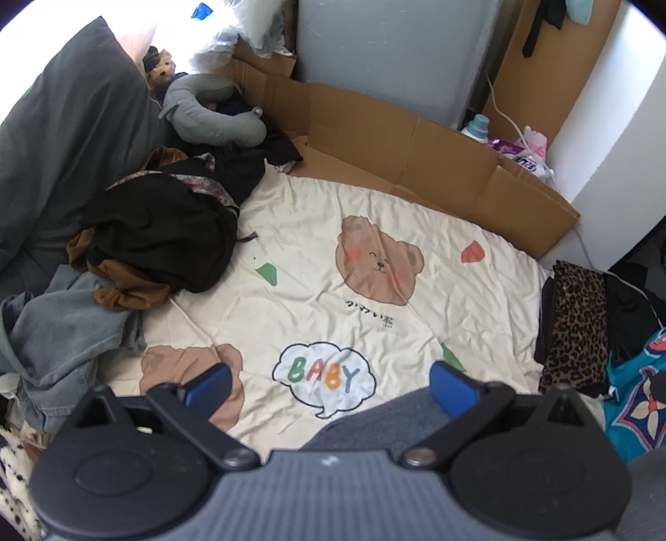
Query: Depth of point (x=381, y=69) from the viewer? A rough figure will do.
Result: 55 cm
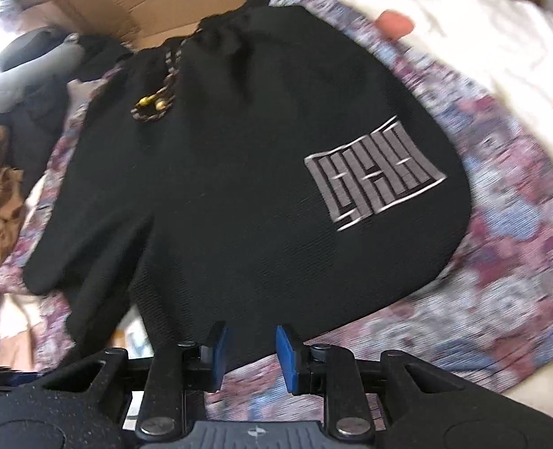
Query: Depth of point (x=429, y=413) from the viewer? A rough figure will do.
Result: 5 cm
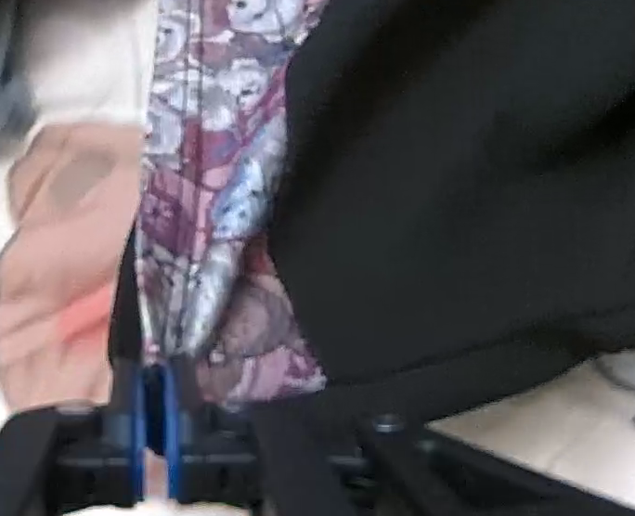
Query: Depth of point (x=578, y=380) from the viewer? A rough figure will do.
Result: 33 cm
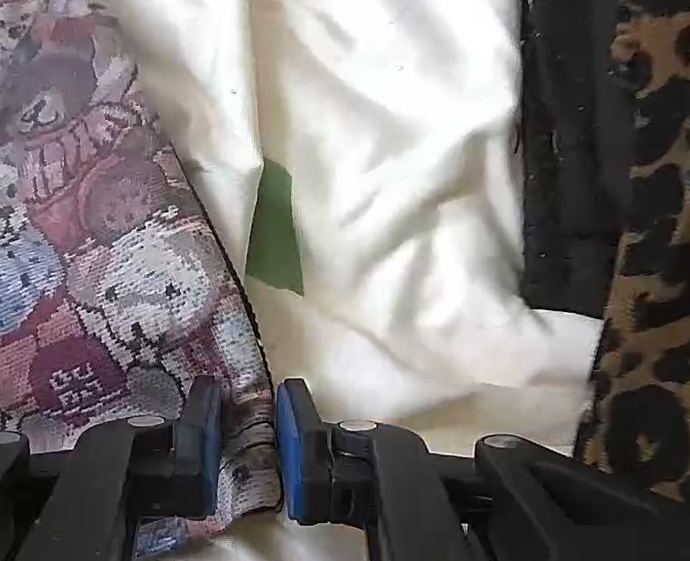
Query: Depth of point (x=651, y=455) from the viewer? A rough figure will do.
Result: 15 cm
